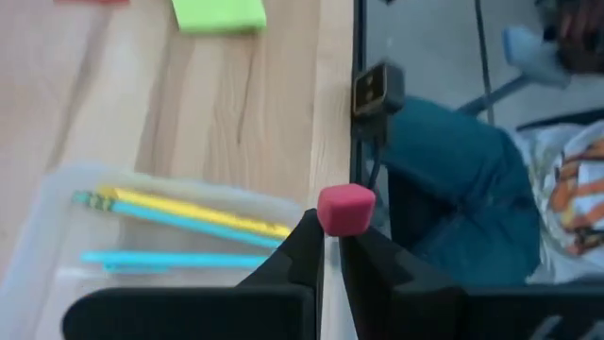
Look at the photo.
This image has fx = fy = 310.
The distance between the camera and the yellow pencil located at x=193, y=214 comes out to 0.216 m.
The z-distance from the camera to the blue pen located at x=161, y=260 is 0.201 m.
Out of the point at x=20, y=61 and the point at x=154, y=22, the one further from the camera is the point at x=154, y=22.
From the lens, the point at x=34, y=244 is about 0.180 m away.
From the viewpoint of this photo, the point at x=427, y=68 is 1.869 m away.
